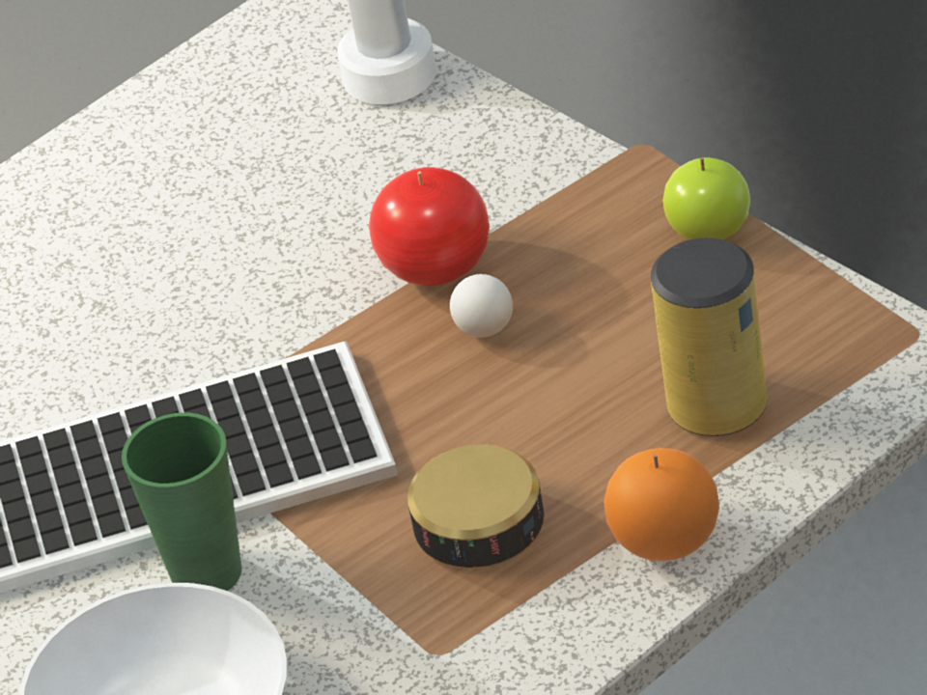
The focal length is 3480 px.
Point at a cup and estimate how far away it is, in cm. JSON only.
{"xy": [186, 497], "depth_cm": 215.4}
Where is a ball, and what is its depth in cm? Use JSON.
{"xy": [481, 305], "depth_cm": 234.5}
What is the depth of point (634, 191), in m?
2.467
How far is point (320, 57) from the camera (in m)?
2.632
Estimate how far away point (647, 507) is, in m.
2.154
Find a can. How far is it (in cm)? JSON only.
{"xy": [709, 336], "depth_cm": 220.8}
